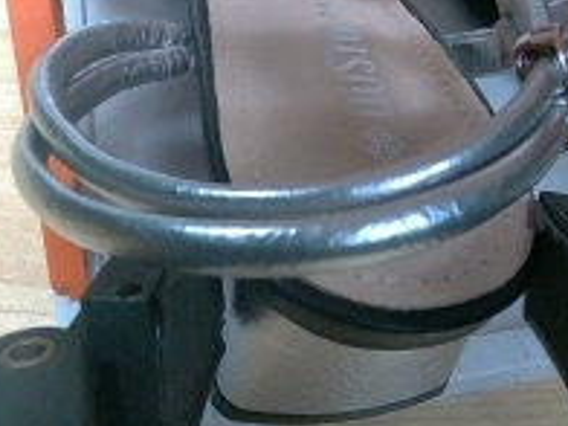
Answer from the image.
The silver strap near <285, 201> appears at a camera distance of 7.3 centimetres.
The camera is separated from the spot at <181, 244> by 7.2 centimetres.
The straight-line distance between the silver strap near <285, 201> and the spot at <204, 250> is 1.1 centimetres.
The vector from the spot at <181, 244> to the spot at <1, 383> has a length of 2.4 centimetres.
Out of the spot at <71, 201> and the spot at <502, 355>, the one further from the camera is the spot at <502, 355>.
